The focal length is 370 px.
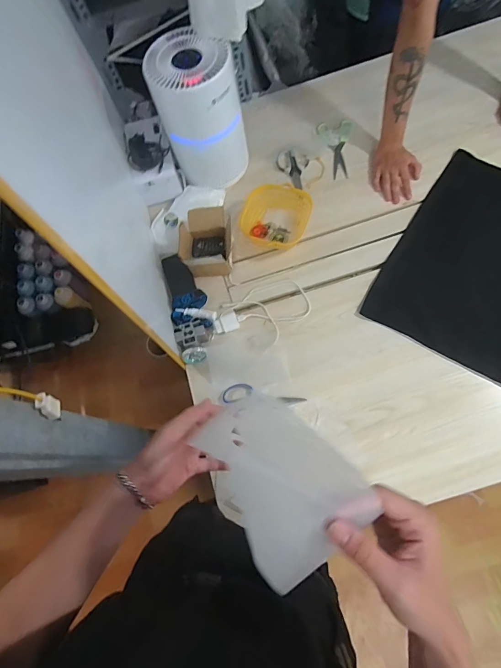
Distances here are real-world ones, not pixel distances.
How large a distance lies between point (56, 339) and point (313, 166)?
1491 mm

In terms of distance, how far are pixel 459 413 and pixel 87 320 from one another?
1.71 m

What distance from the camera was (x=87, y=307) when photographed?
182.9 cm

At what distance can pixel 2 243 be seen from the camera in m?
1.42

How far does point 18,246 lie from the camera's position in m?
1.70

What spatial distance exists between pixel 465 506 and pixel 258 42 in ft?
6.18

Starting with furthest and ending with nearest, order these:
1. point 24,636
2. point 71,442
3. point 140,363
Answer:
point 140,363 → point 71,442 → point 24,636

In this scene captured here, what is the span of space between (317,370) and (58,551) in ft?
1.97

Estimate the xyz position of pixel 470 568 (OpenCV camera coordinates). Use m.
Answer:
(0.857, 0.916, 1.425)

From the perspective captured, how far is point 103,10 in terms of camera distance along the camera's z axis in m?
0.90

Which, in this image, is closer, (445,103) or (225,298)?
(225,298)

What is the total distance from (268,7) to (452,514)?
105.42 inches

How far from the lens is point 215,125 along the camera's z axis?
885 mm

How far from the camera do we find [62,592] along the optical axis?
15.75 inches

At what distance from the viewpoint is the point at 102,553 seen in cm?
42.8

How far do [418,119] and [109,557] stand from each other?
4.660 ft

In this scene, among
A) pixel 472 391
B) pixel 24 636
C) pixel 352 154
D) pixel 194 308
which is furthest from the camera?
pixel 352 154

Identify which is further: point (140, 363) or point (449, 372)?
point (140, 363)

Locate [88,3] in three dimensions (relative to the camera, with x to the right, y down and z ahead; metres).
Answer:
(-0.382, -0.779, 0.862)

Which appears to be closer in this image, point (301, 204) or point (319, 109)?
point (301, 204)

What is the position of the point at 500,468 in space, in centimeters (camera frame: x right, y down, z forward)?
(52.9, 28.4, 77.3)

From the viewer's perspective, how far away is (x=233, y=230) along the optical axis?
3.227ft

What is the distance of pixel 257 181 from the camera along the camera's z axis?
1.04 metres
